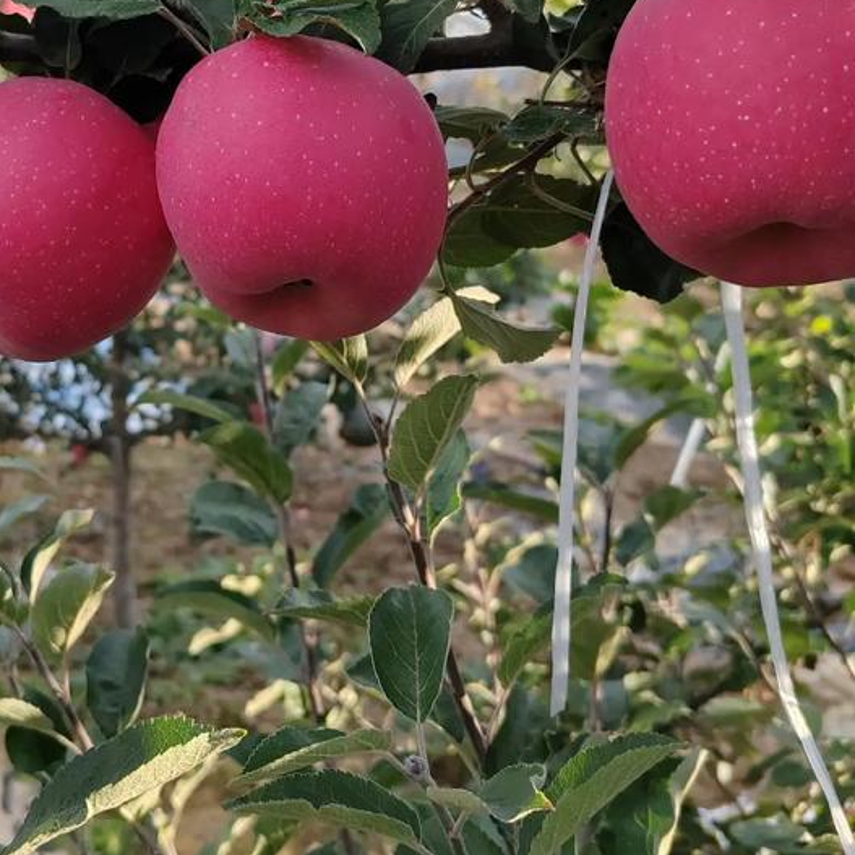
Camera distance of the white plastic ribbon at 570,479?
A) 23.5 centimeters
B) 104.8 centimeters
C) 221.2 centimeters
D) 49.6 centimeters

D

Tell me the distance between the camera and the green leaf at 98,790.
A) 64.7 centimeters
B) 37.6 centimeters
C) 21.9 centimeters
D) 12.7 centimeters

B

